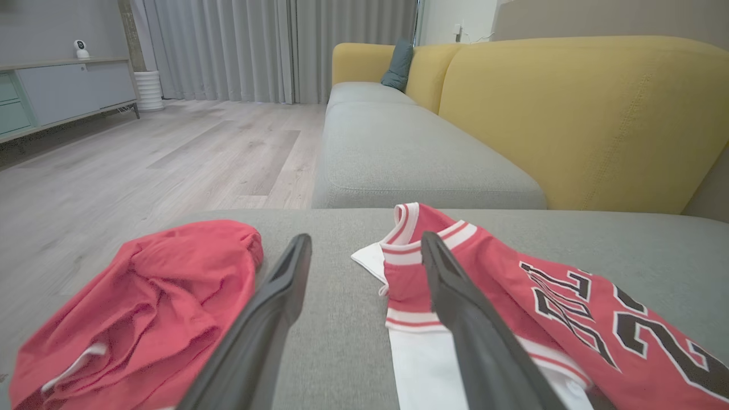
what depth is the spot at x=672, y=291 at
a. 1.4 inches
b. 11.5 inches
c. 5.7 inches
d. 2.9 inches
b
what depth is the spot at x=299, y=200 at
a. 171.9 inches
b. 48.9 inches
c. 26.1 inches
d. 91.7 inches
b
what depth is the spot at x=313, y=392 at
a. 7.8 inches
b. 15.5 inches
a
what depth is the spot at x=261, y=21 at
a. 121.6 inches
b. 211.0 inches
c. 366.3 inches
a
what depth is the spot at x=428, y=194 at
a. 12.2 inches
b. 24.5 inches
b
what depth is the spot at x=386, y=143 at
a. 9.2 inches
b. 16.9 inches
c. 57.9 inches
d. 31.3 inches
d
